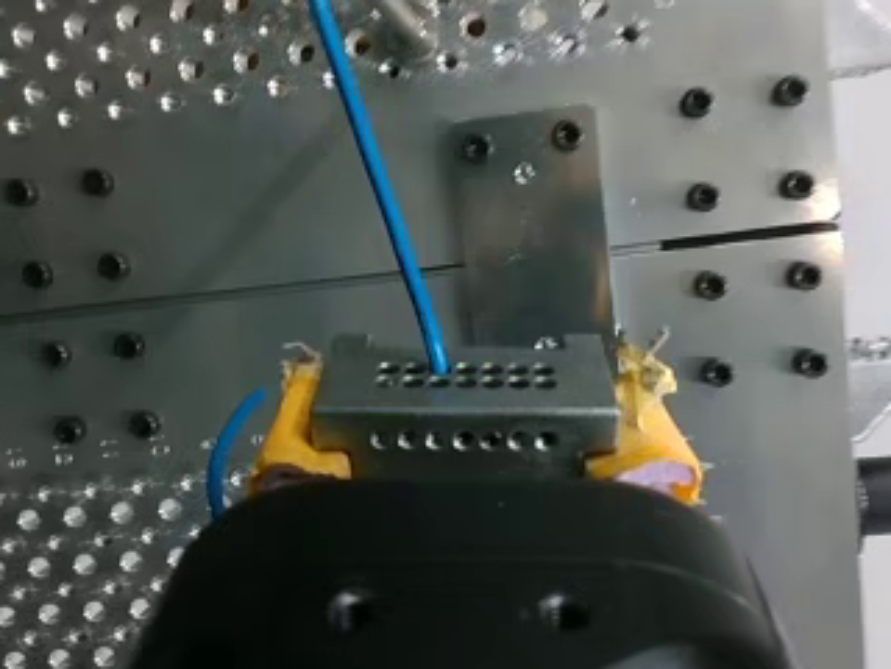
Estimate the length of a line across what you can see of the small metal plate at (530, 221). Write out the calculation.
Physical size ≈ 5.1 cm
Edges: (457, 235), (606, 220)
Size in the image = √((606 - 457)² + (235 - 220)²) = 150 px
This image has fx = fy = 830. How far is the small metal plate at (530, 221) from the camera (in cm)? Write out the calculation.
Depth = focal length · physical size / size in the image = 830 · 5.1 / 150 = 28.2 cm
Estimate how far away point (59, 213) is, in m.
0.310
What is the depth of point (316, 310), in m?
0.305
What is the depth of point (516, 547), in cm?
8.0
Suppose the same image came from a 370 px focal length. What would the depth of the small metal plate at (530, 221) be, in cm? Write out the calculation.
Depth = focal length · physical size / size in the image = 370 · 5.1 / 150 = 12.6 cm
